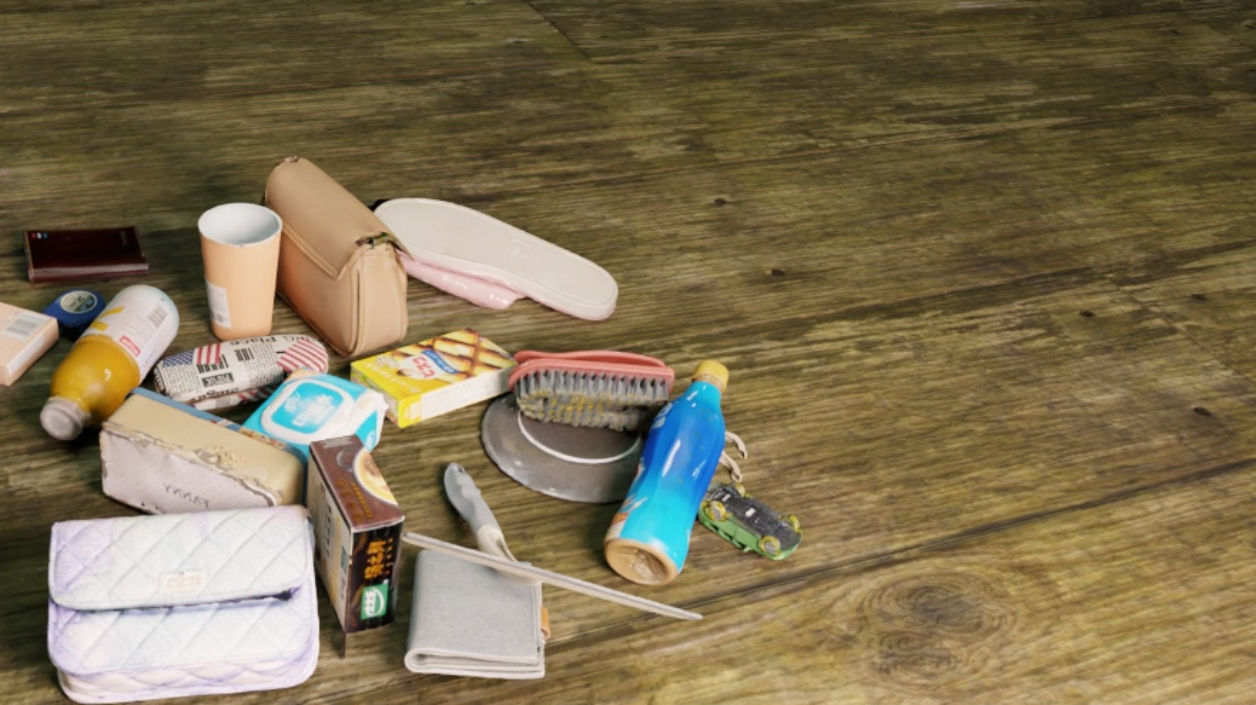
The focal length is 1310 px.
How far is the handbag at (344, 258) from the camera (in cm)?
128.8
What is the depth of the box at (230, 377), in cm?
121.7
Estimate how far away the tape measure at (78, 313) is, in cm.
128.1
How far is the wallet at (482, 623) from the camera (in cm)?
99.2
